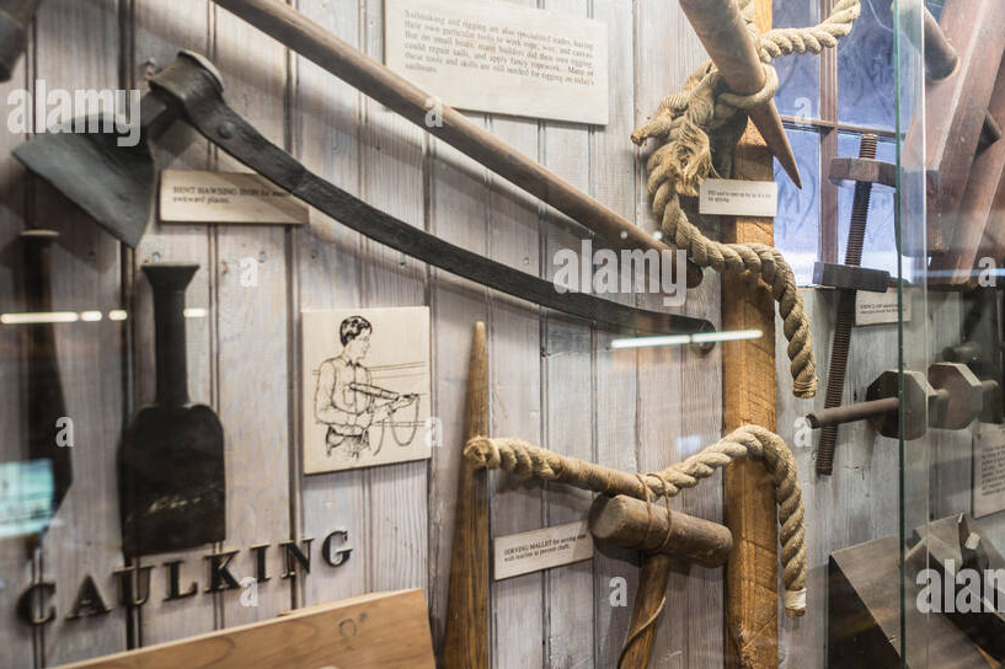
Prompt: Guess how far the wooden post at (753, 406) is from the lens.
Response: Approximately 136 centimetres

Prompt: If you stretched a string from the hanging rope at (727, 108) straight to the adze at (220, 124), how long would it be?
Response: Approximately 59 centimetres

Prompt: the hanging rope at (727, 108) further than 200 centimetres from cam
Reply YES or NO.
Response: NO

